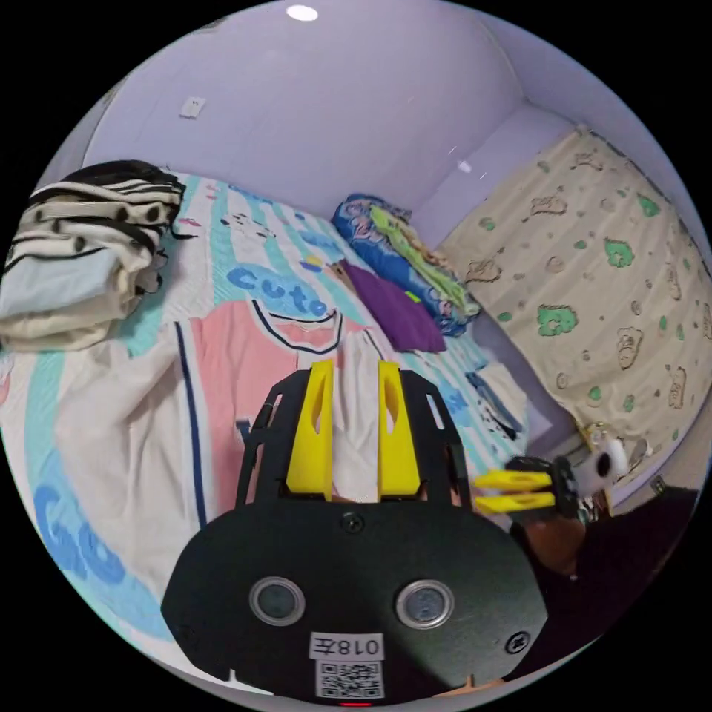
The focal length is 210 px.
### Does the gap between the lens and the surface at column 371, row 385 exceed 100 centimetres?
Nope

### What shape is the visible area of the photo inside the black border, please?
Round, like a circle

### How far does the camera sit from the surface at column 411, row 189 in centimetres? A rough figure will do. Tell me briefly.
Estimated at 146 centimetres.

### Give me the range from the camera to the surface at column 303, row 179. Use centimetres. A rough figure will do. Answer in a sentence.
It's about 104 centimetres away.

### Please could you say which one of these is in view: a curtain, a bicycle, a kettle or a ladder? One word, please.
Curtain

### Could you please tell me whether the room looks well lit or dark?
The room looks well lit.

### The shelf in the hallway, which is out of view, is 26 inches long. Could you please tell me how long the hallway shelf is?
The hallway shelf is 26 inches long.

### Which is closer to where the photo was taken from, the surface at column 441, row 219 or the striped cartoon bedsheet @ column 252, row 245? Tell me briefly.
The striped cartoon bedsheet @ column 252, row 245, it seems.

